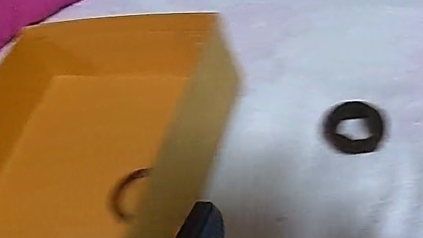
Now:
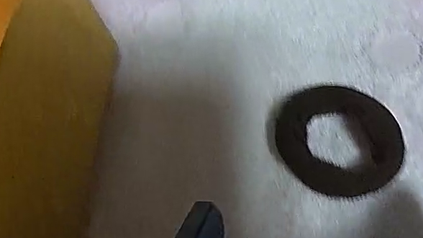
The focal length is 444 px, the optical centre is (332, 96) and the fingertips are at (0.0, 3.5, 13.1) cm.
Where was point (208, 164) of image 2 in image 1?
[279, 146]
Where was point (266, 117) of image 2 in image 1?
[319, 119]
